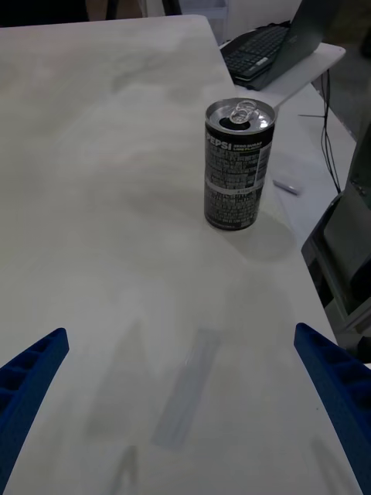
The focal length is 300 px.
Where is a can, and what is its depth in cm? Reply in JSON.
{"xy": [237, 141], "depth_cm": 21.4}
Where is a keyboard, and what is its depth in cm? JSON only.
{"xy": [259, 52], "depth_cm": 94.9}
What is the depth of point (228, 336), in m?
0.22
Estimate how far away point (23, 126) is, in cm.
43.6
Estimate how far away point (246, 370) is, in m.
0.21
